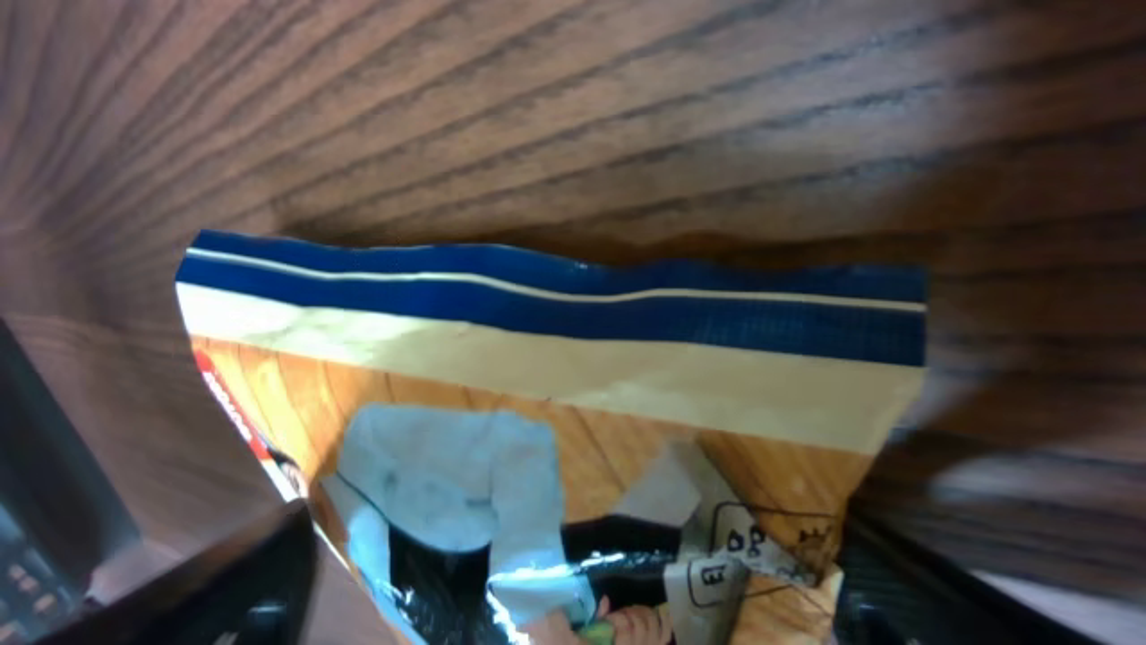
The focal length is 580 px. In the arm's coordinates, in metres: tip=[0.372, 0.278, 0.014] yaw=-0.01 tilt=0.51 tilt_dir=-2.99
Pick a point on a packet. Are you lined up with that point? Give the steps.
Packet: pixel (575, 438)
Spot straight below the gripper: (566, 533)
Error right in the picture ≈ 0.005 m
Error up in the picture ≈ 0.027 m
Picture right, in the arm's axes = (cos(yaw), sin(yaw)) = (cos(-0.01), sin(-0.01)) = (1.000, -0.010)
Picture up, in the arm's axes = (-sin(yaw), cos(yaw)) = (0.010, 1.000)
Move = error right * picture right + error up * picture up = 0.005 * (1.000, -0.010) + 0.027 * (0.010, 1.000) = (0.005, 0.027) m
Target = tip + move = (0.372, 0.278) + (0.005, 0.027) = (0.377, 0.305) m
Distance to move = sqrt(0.005^2 + 0.027^2) = 0.027 m
Lined up (within 0.02 m)? 0.027 >= 0.02, so no
